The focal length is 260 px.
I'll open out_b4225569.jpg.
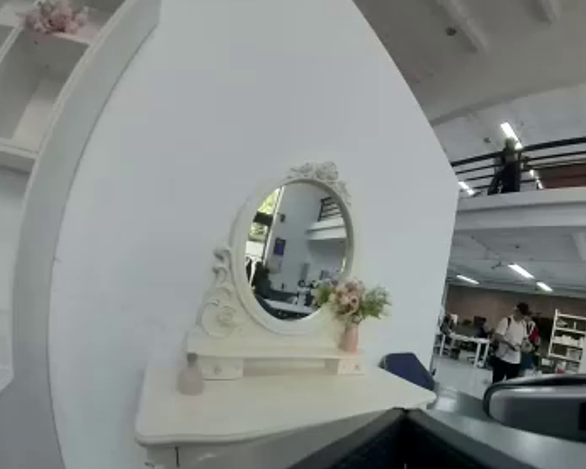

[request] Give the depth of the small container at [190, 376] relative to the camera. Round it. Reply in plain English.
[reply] It's roughly 0.7m from the lens.
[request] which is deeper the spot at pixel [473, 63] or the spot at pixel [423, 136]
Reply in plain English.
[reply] Farther: the spot at pixel [473, 63]
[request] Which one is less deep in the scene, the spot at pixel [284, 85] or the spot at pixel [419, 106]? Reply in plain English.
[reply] The spot at pixel [284, 85], it seems.
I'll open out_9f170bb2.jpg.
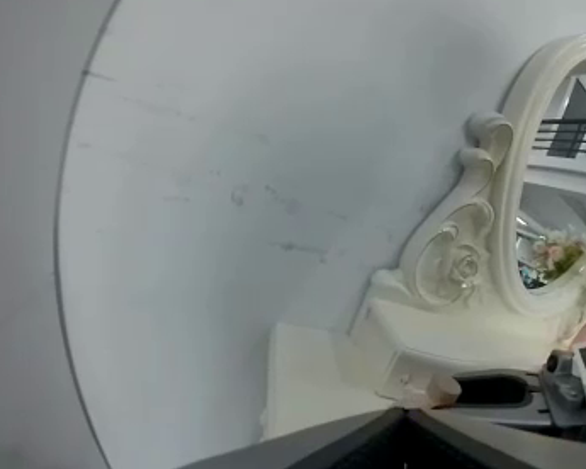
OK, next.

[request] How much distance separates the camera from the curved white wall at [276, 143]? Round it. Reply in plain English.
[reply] Estimated at 0.3m.
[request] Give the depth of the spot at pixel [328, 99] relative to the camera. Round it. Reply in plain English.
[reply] It's 0.3m away.
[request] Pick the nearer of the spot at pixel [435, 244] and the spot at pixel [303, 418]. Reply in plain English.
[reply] Closer: the spot at pixel [303, 418]
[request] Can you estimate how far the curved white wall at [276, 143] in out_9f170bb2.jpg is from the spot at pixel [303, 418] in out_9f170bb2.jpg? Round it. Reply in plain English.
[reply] My estimate is 0.3m.
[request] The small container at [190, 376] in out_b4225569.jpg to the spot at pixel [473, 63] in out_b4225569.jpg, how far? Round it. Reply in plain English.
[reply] Roughly 5.3m in a straight line.
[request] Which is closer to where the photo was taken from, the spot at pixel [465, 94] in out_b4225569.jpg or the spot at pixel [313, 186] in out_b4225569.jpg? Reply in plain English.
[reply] Pretty sure it's the spot at pixel [313, 186] in out_b4225569.jpg.
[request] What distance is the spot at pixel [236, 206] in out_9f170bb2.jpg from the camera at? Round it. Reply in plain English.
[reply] 0.4m, roughly.
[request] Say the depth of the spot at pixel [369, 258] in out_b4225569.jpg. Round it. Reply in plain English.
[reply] It's 1.2m away.
